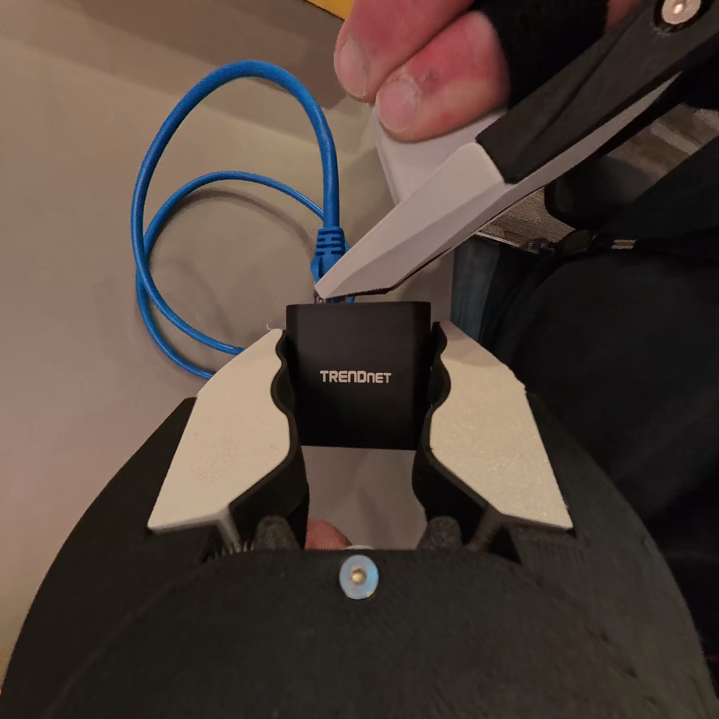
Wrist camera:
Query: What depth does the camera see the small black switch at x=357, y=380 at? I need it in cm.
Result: 11.3 cm
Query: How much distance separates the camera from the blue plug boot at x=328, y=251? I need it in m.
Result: 0.119 m
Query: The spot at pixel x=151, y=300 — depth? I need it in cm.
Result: 23.6 cm
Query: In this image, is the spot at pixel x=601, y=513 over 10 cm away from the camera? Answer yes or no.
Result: No
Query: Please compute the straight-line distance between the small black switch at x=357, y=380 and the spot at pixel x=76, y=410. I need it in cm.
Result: 22.0 cm
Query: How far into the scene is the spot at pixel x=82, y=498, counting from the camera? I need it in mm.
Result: 221 mm
